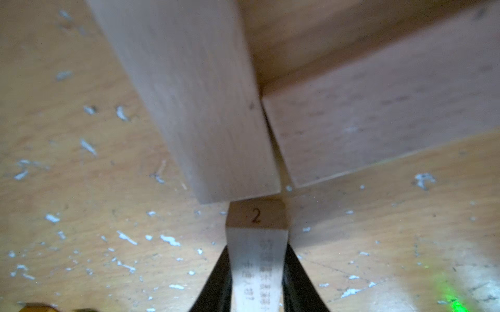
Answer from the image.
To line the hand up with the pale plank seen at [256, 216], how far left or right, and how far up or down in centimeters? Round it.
0 to the right, then 4 up
